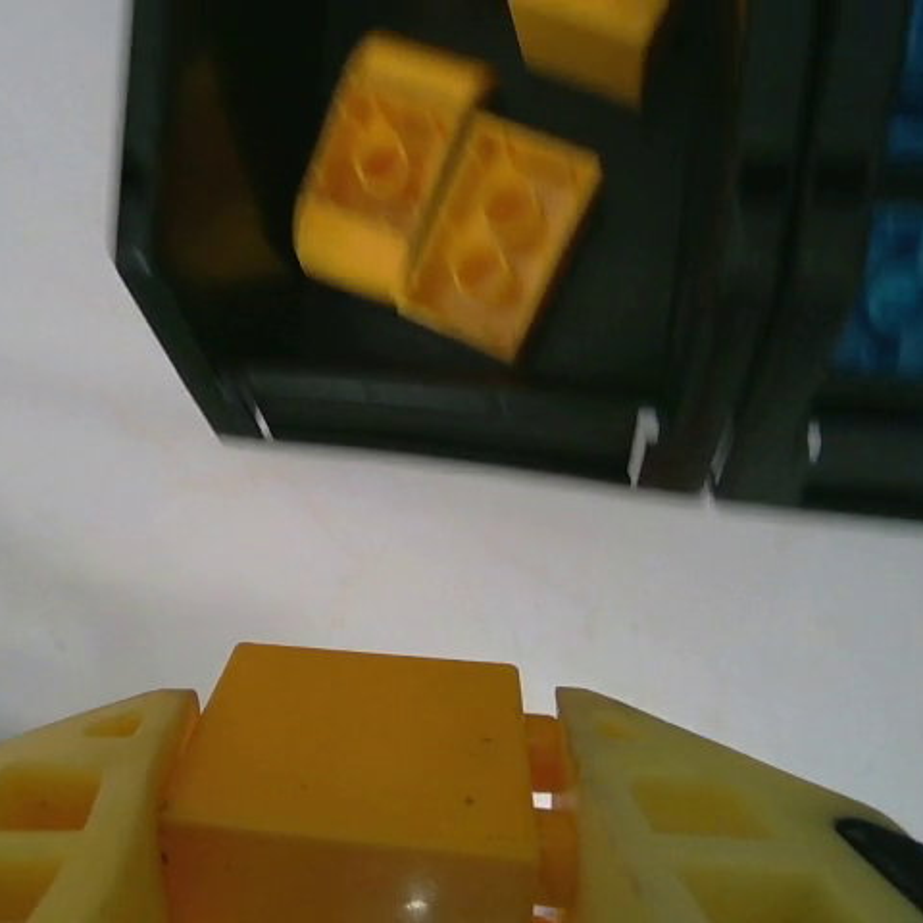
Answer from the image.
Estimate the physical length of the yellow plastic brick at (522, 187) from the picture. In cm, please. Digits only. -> 5.1
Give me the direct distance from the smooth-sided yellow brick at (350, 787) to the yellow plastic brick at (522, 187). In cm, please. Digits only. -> 14.8
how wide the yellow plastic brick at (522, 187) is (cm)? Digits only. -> 3.3
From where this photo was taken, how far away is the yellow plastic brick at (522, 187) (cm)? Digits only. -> 17.8
